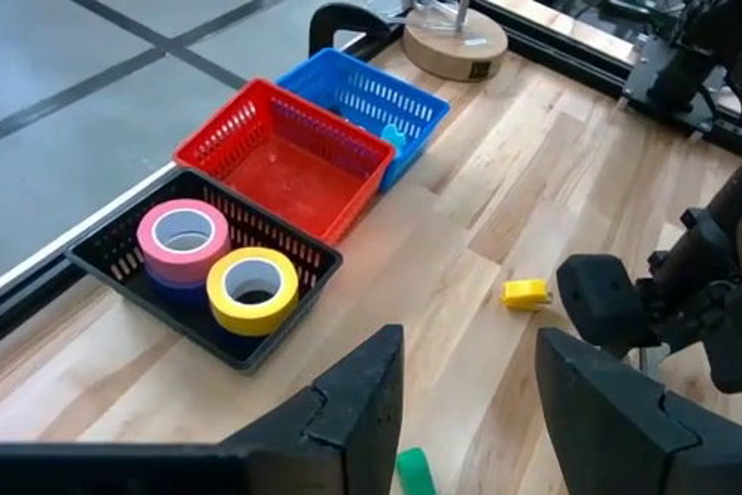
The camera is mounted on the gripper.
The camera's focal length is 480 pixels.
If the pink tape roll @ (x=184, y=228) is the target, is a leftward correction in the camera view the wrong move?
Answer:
no
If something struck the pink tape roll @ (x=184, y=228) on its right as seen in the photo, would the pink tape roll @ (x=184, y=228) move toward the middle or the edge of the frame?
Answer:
the edge
